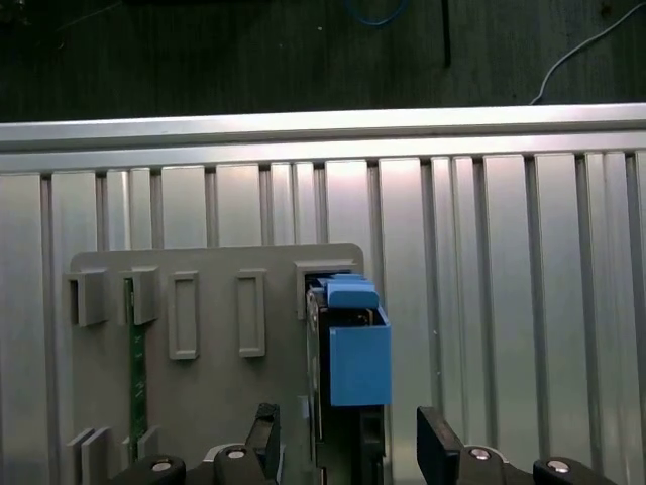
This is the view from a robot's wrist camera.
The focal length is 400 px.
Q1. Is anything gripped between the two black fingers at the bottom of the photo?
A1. No, nothing appears gripped

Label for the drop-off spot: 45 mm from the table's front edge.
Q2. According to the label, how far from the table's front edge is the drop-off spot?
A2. The label puts the drop-off spot 45 mm from the table's front edge.

Q3. Is the matte grey moulded holder at x=213, y=405 in excess of 0.1 m from the lens?
A3. Yes.

Q4. What depth does the camera see the surface at x=237, y=330 at?
A4. 0.278 m.

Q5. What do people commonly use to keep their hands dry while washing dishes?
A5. Rubber gloves

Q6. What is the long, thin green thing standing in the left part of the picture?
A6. It looks like a green circuit board seen edge-on.

Q7. depth of the ribbed aluminium table at x=485, y=304
A7. 0.299 m.

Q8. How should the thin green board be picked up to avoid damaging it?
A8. Gently, by its edges

